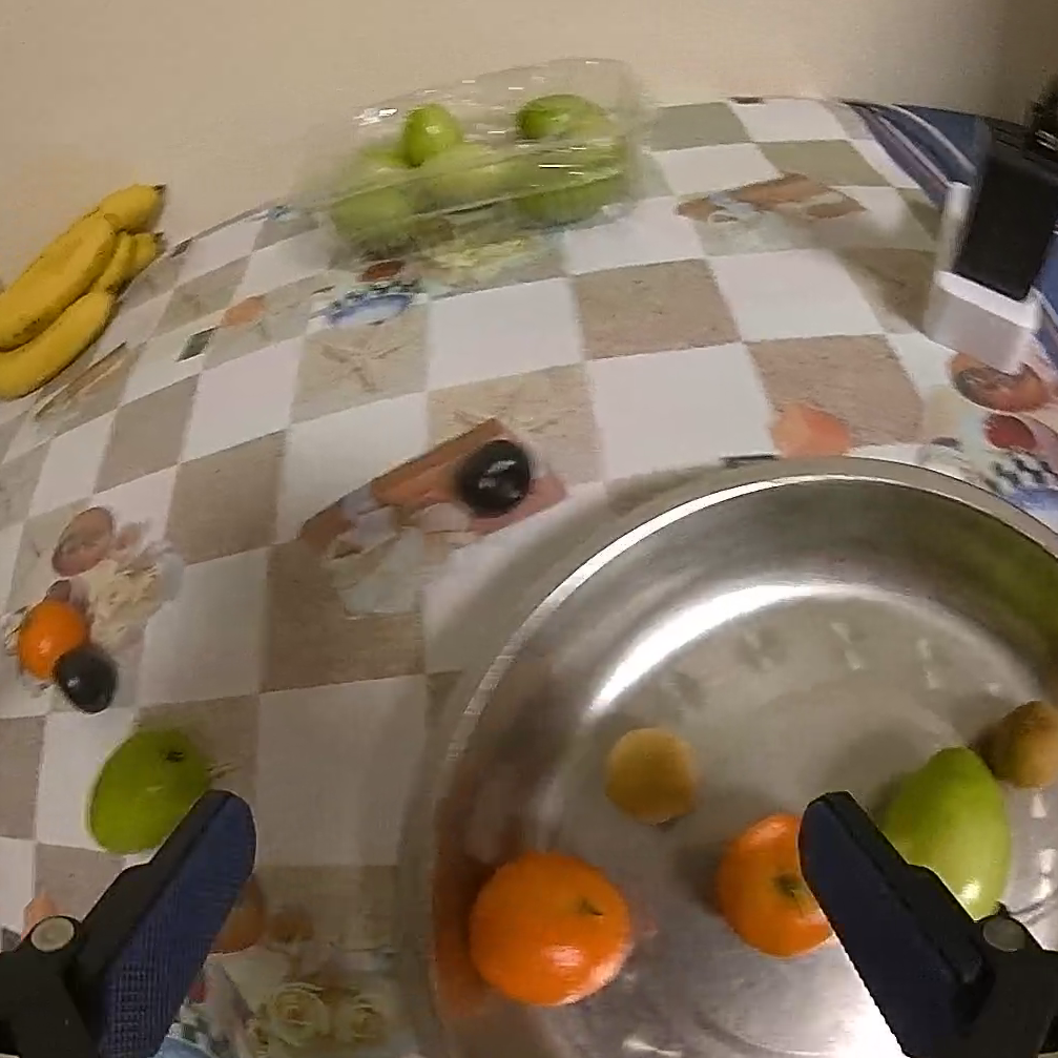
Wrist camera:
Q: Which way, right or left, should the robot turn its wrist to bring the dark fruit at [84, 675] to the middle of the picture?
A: left
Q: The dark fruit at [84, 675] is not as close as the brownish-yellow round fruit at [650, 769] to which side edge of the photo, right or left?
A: right
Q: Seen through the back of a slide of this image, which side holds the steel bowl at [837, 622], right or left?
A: left
